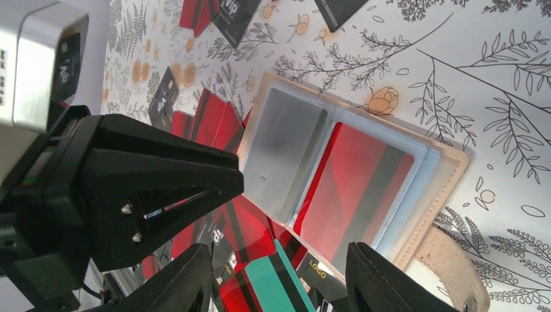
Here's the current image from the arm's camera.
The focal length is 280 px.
Out of the red credit card at (364,167) and the black VIP card at (232,19), closest to the camera is the red credit card.
To fit around the red credit card at (364,167), the fingers should spread five centimetres.
The width of the card holder at (290,167) is ten centimetres.
The object referred to as the red credit card at (364,167) is roughly eight centimetres long.
